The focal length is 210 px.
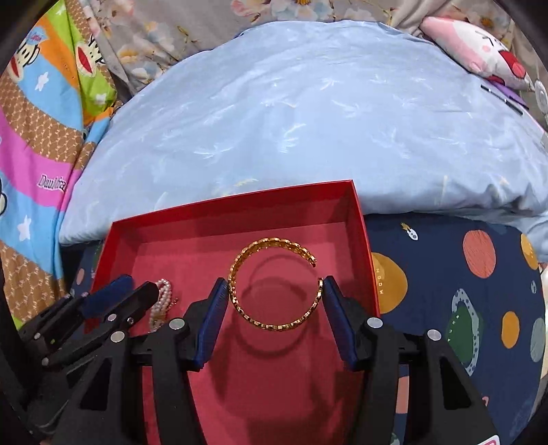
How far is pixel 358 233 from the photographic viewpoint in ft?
0.42

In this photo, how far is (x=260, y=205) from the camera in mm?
158

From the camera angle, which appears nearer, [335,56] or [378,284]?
[378,284]

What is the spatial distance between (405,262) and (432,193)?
62 mm

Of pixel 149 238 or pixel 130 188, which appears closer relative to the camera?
pixel 149 238

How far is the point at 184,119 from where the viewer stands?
28.4 cm

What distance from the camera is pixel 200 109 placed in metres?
0.29

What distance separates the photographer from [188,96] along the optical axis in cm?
35.6

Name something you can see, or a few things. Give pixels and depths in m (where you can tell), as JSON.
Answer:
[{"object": "red tray", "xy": [360, 240], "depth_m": 0.123}, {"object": "colourful cartoon blanket", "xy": [38, 137]}, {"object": "gold open bangle", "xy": [271, 284]}]

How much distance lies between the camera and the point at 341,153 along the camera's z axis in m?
0.17

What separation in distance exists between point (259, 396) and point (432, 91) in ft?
1.43

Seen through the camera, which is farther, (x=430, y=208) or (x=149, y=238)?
(x=149, y=238)

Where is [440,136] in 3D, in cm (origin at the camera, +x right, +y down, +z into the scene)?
(17.5, -10.0, 15.7)

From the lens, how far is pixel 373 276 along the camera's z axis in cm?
9.9

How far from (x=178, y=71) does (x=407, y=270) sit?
84.6 cm

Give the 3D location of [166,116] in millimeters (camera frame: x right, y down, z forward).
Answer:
(-207, -218, 323)

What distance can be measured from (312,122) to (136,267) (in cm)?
25.4

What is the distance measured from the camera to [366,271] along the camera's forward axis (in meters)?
0.11
